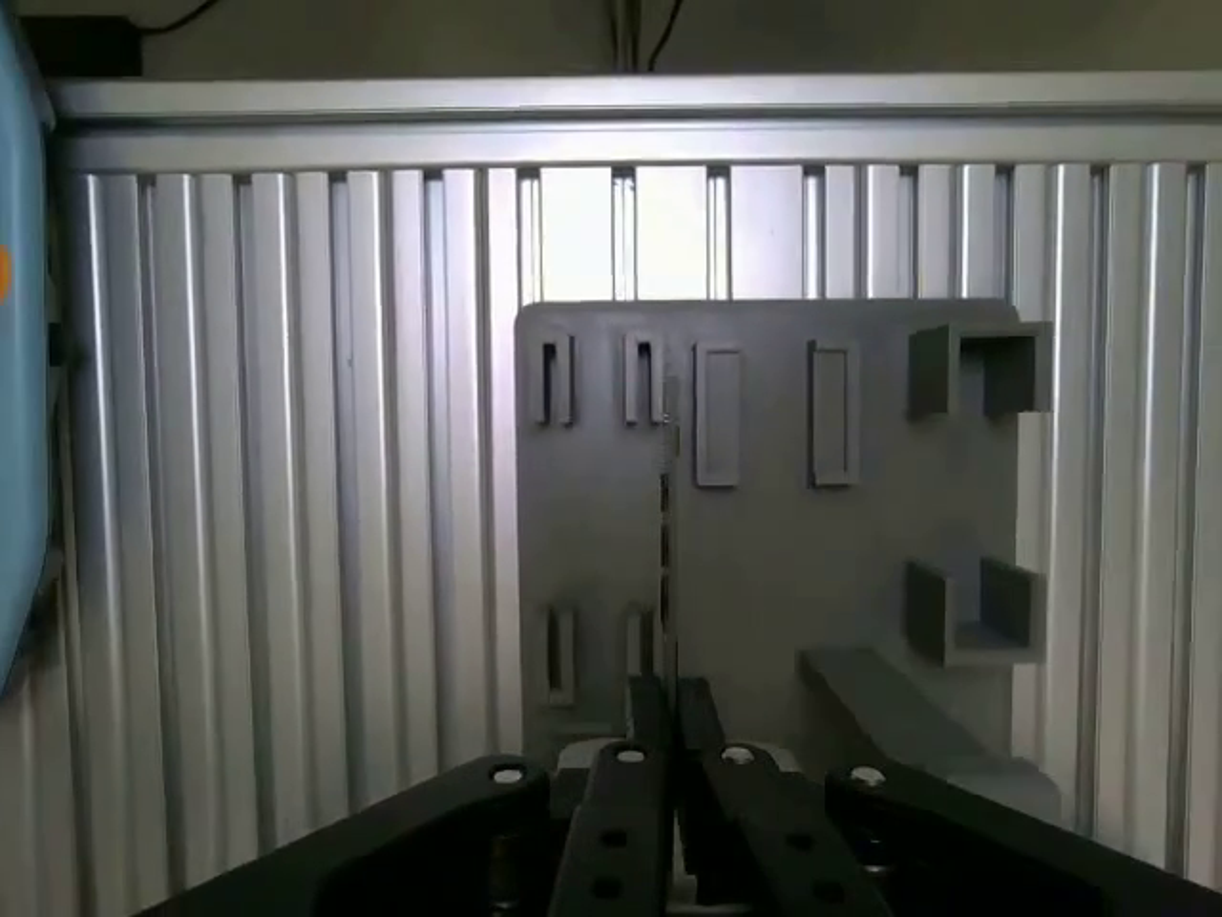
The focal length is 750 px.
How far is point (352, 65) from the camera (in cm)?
114.2
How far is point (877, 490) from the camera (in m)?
0.310
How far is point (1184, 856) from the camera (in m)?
0.325
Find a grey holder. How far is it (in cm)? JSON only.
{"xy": [995, 625], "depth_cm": 30.1}
